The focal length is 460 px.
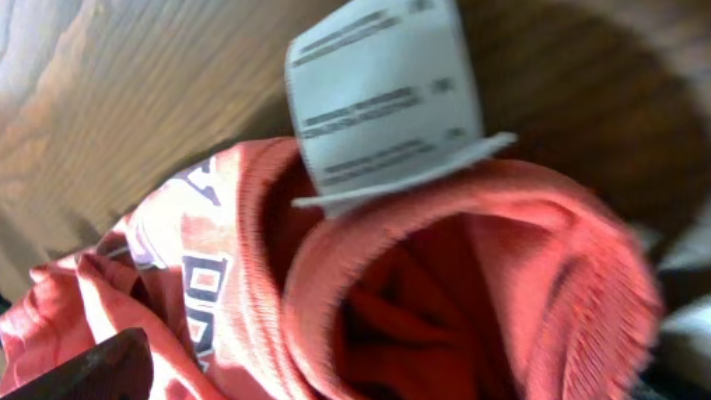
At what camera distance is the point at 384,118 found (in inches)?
3.28

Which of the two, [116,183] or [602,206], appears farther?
[116,183]

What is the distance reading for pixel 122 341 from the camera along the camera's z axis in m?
0.08

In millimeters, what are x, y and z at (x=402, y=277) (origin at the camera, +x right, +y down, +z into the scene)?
(11, 18, 105)

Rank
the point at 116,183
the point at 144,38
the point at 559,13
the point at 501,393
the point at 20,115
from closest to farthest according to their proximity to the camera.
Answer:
the point at 559,13 < the point at 501,393 < the point at 144,38 < the point at 116,183 < the point at 20,115

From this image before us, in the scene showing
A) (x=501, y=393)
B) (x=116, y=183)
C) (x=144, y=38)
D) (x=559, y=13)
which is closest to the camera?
(x=559, y=13)

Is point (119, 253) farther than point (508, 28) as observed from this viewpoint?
Yes

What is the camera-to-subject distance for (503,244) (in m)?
0.09

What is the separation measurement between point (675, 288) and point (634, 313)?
0.044ft

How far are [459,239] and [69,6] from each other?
17.1 centimetres

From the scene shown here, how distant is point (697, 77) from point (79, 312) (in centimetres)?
29.9

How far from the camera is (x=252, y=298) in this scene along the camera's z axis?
0.376 ft

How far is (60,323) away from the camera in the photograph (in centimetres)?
26.0

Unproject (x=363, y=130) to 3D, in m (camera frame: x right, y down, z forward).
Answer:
(0.001, -0.013, 0.085)

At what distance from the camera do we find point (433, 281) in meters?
0.10

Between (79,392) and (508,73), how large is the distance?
8.8 cm

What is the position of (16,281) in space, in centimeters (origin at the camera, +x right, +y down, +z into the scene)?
(-42.9, 10.4, 57.3)

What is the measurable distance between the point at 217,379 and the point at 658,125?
152mm

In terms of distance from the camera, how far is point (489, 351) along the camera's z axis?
0.10 m

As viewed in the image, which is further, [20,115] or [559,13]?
[20,115]

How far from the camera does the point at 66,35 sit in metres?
0.18

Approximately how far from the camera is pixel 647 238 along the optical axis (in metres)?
0.08
